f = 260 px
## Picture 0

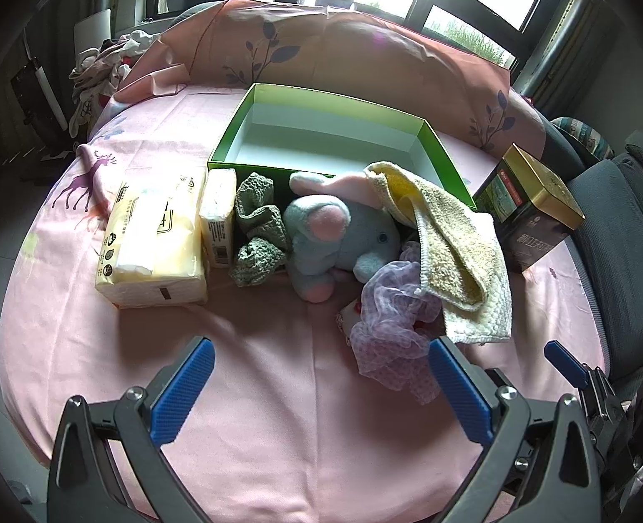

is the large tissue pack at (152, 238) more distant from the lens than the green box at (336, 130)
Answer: no
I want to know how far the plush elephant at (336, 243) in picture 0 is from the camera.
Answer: 17.9 cm or so.
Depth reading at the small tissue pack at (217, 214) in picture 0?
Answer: I'd estimate 16.6 cm.
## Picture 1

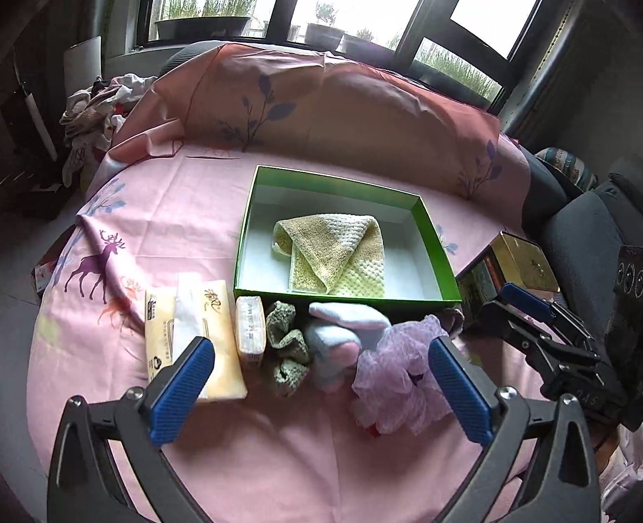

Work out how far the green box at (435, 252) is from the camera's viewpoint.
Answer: Maybe 35.6 cm.
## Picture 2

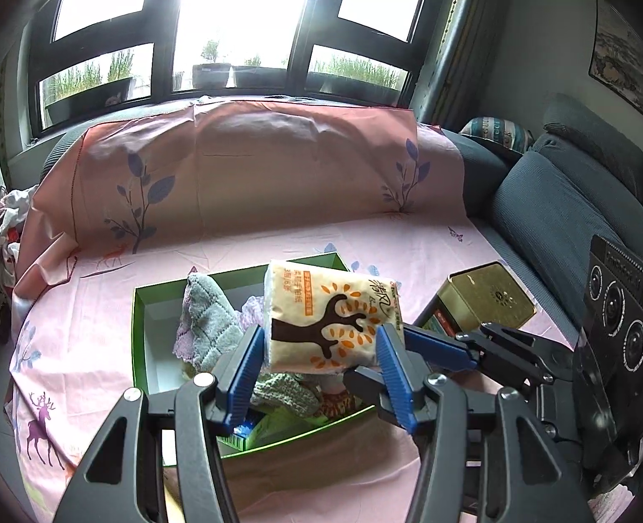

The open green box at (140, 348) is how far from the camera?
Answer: Roughly 21.5 cm from the viewpoint.
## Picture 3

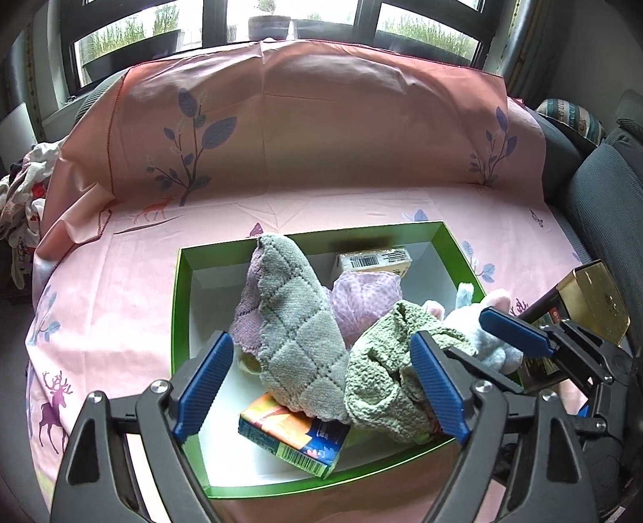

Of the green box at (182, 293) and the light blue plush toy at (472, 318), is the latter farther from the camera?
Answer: no
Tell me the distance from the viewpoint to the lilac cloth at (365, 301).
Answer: It's about 19.7 cm away.
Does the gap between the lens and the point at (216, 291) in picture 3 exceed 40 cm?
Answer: no
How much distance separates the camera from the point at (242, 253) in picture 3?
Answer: Around 22.9 cm.
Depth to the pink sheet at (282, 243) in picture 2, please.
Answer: 45.5 cm or so.
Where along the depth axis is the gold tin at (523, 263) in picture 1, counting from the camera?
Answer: Looks like 26.5 cm.
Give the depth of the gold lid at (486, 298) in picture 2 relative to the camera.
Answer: Maybe 23.7 cm.
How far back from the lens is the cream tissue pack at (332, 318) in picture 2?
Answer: About 11.7 cm from the camera.
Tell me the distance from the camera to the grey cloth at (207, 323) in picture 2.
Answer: Approximately 23.5 cm.
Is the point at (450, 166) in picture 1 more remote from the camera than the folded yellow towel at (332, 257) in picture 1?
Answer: yes
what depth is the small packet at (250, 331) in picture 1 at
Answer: Roughly 20.9 cm.
